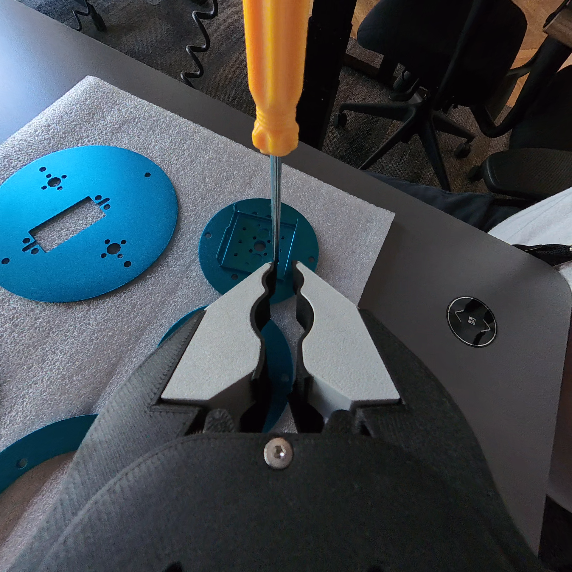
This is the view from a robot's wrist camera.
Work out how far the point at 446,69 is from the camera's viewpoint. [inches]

About 26.2 in from the camera.

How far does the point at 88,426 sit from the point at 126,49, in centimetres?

Roughly 183.7 cm in a straight line.

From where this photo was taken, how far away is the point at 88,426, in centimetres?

12.2 cm from the camera.

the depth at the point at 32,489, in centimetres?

11.4 cm, roughly.

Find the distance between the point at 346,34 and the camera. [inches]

Close to 17.5 in.

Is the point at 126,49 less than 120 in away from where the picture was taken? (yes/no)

Yes.

